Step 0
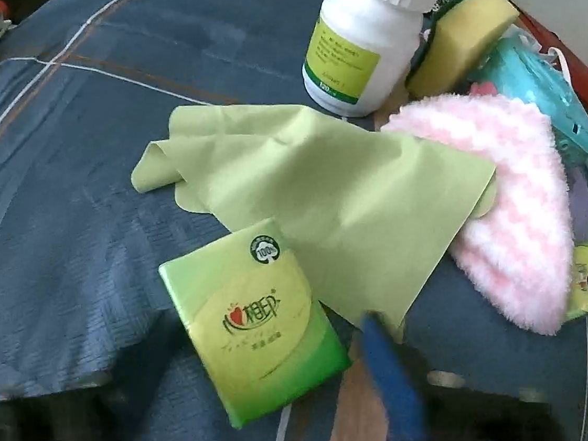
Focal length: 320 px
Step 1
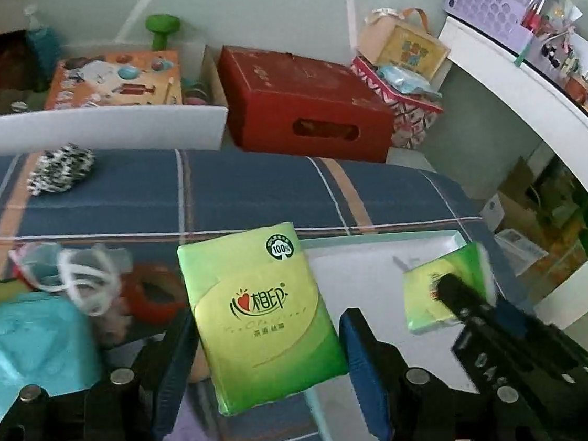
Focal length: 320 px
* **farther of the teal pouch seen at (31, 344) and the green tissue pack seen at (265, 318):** teal pouch
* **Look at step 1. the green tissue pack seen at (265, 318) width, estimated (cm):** 4.5
